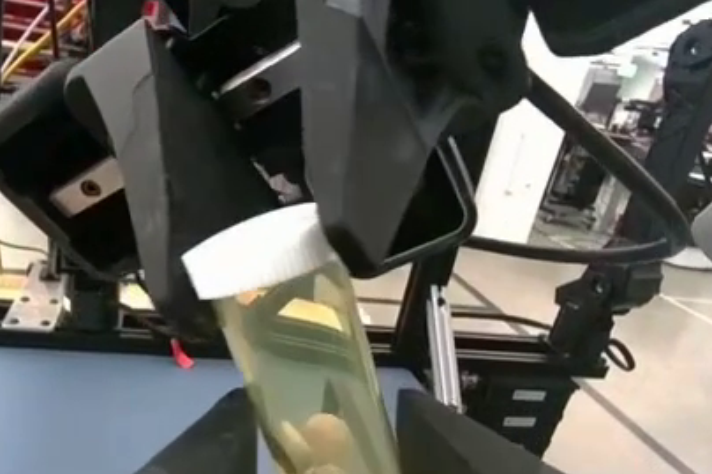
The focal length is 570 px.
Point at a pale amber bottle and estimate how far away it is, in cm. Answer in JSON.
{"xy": [314, 406], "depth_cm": 8.7}
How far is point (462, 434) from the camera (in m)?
0.083
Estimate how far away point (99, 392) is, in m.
0.521
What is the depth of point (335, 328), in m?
0.084
